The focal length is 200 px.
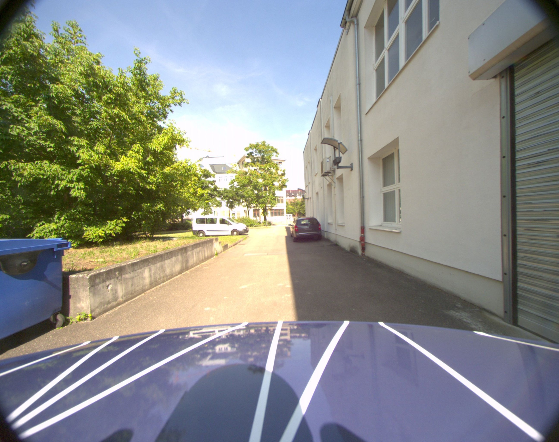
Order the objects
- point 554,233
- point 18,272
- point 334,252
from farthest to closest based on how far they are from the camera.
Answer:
point 334,252 → point 18,272 → point 554,233

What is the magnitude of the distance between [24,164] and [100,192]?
1.53 metres

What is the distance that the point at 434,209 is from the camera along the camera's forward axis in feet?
11.9

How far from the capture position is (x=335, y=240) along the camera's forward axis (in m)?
10.3

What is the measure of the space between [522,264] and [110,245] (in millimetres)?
11098

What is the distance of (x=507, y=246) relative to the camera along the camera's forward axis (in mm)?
2474

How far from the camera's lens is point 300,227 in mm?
11224

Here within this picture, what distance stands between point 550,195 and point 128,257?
7.57 m

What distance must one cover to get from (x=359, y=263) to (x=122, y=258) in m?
6.89

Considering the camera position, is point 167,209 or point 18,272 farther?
point 167,209

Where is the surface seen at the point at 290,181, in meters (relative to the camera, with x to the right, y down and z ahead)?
(1.74, -7.44, 35.08)

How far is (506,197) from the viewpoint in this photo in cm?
247

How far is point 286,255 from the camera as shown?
8821mm

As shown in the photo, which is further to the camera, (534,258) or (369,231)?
(369,231)

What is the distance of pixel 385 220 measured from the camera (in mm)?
6452

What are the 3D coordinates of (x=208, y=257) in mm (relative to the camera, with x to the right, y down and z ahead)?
(-2846, 1336, 7698)

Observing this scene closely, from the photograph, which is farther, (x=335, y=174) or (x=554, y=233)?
(x=335, y=174)

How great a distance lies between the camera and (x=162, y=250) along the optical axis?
6035 millimetres

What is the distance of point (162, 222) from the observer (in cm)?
1011

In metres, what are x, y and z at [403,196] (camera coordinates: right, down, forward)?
(2.83, -0.63, 4.53)

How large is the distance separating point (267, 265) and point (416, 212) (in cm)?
472

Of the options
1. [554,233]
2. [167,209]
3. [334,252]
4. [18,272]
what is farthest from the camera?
[167,209]

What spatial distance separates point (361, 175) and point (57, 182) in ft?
28.1
